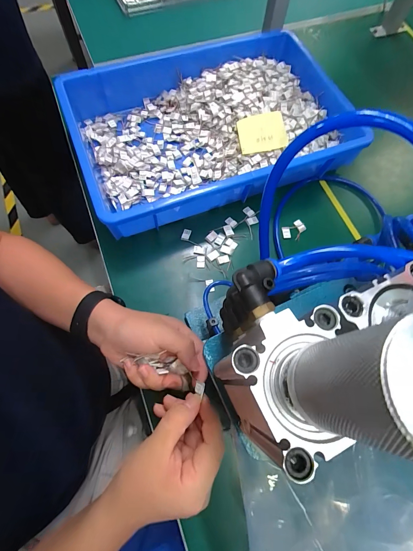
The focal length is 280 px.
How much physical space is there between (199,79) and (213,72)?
0.094 feet

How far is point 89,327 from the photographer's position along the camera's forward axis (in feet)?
1.059

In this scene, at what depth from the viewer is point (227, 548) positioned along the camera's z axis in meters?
0.307

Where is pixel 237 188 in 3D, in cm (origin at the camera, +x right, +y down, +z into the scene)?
(4.6, -12.6, 40.5)

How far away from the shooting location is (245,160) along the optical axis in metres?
0.449

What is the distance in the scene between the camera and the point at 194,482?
0.757ft

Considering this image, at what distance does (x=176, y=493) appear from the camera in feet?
0.750

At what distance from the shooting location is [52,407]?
355 mm

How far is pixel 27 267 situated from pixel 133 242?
0.480 ft

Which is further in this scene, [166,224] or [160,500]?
[166,224]

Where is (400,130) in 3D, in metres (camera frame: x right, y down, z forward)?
(0.105, -0.078, 0.149)

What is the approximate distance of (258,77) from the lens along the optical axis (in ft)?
1.662

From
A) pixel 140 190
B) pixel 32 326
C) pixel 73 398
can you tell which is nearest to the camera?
pixel 32 326

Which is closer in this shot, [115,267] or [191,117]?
[115,267]

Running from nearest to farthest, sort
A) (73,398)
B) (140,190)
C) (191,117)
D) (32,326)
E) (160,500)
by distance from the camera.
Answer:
(160,500)
(32,326)
(73,398)
(140,190)
(191,117)

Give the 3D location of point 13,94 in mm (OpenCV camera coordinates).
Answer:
(-417, -392, 600)

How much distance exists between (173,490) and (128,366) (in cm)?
12.8

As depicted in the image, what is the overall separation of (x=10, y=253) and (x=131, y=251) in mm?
154

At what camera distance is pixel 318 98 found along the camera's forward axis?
499mm

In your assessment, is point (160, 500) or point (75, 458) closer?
point (160, 500)

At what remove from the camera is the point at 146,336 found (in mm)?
293

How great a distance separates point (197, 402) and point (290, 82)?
560mm

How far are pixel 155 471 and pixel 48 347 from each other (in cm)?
22.2
